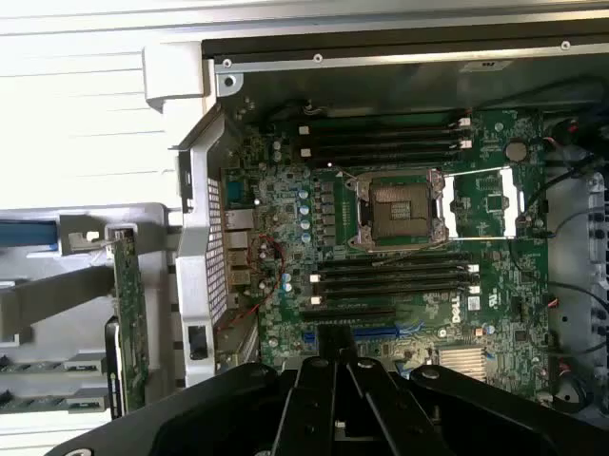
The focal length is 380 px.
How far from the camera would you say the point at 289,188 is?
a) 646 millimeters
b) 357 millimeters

b

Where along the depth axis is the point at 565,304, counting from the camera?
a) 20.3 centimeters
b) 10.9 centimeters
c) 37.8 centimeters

c

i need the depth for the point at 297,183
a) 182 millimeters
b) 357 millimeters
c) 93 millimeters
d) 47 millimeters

b

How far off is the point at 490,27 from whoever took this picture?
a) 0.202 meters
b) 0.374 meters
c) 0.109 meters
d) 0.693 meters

a

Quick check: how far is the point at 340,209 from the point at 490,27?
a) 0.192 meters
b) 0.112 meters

a

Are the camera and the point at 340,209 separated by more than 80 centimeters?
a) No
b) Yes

a

